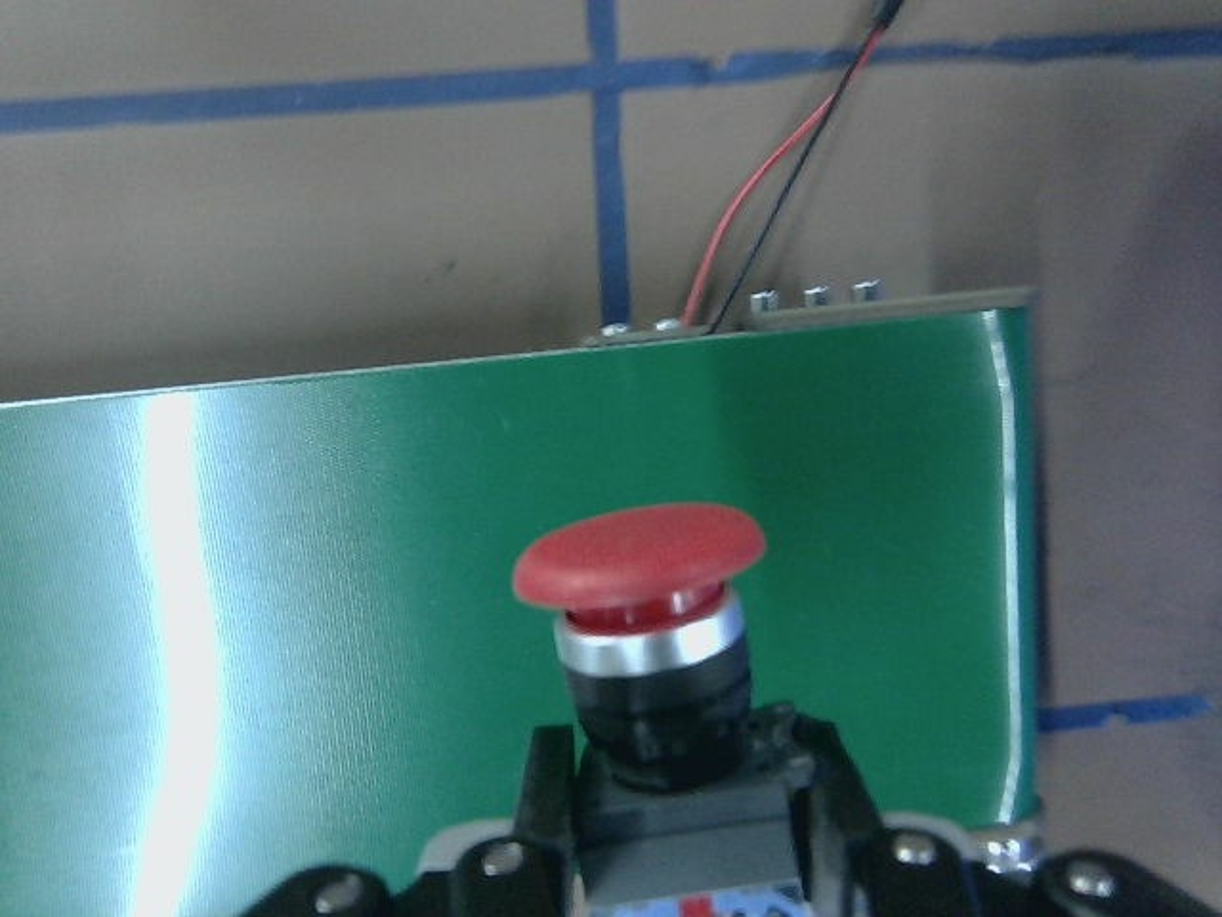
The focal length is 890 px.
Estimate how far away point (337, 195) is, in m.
0.297
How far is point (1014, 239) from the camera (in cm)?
30.9
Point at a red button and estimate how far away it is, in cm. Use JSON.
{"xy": [625, 558], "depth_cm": 14.1}
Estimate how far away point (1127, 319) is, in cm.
31.5
